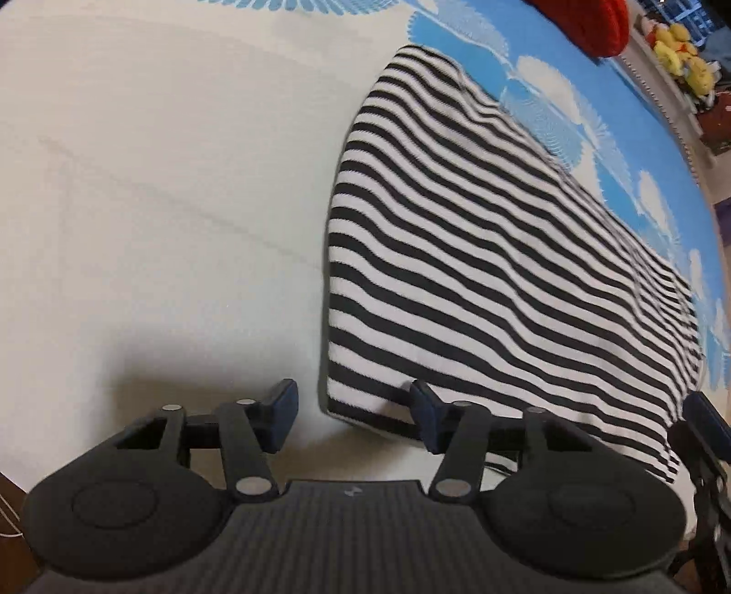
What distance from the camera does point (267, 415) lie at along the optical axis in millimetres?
103

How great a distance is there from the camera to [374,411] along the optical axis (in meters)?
0.167

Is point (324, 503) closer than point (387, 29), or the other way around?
point (324, 503)

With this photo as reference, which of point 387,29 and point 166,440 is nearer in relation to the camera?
point 166,440

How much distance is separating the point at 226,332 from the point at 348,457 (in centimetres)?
9.1

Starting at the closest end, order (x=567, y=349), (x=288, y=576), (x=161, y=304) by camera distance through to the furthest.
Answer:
(x=288, y=576) → (x=161, y=304) → (x=567, y=349)

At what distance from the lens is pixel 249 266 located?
17.1 cm

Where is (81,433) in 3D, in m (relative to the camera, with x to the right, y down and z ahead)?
(-0.144, 0.067, 0.125)

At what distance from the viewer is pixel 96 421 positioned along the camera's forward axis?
0.427ft

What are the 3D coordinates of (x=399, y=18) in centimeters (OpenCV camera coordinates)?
(4.6, -30.0, 26.0)

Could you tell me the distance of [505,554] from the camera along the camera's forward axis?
1.57 inches

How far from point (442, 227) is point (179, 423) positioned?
6.56 inches

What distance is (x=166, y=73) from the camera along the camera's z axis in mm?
168

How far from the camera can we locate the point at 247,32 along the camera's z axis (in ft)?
0.641

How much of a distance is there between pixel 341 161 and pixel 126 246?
13.7cm

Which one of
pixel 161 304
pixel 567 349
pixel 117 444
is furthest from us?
pixel 567 349

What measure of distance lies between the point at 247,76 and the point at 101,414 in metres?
0.229

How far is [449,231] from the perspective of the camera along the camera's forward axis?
0.191 metres

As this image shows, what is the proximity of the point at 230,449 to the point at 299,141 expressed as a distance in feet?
0.595

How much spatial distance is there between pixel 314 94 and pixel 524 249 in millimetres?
182

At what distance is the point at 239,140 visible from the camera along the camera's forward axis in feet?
0.589

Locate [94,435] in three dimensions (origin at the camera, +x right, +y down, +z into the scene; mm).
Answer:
(-135, 68, 128)

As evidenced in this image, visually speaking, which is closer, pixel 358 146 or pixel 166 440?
pixel 166 440
